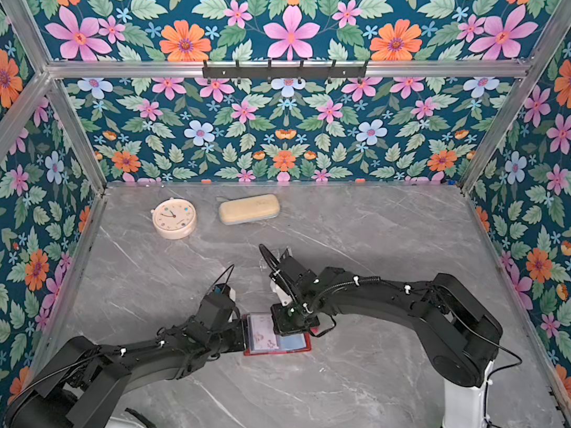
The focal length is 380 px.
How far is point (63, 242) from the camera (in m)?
1.082
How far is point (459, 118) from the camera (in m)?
1.081
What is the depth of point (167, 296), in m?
1.000
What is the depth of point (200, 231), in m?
1.121
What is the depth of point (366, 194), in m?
1.214
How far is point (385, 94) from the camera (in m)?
1.022
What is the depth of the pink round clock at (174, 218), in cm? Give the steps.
Edge pixels: (152, 218), (196, 218)
True size ≈ 12.8 cm
Apparent size = 196 − 152 = 44 px
Depth = focal length × true size / apparent size = 380 × 12.8 / 44 = 110.5 cm
